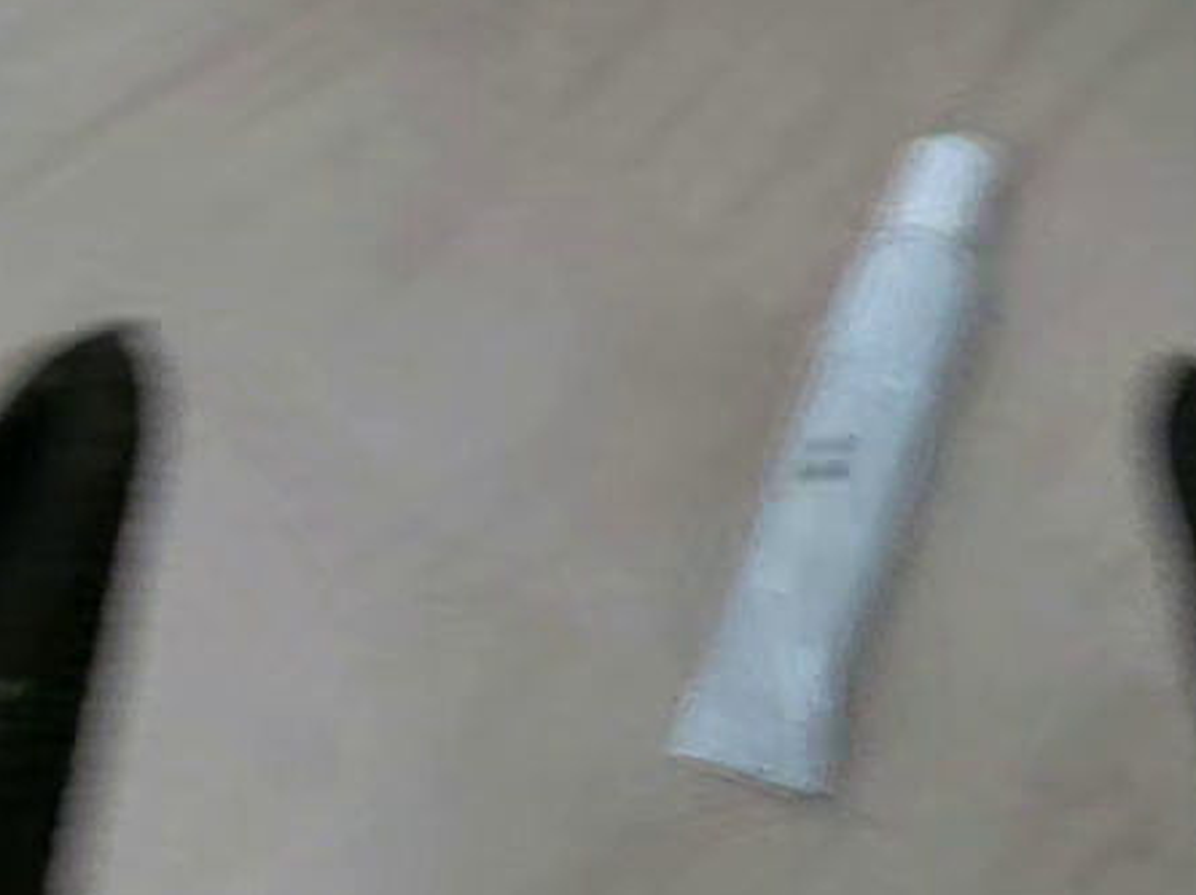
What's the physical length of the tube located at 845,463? 2.9 in
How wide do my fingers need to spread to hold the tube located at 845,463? 0.6 in
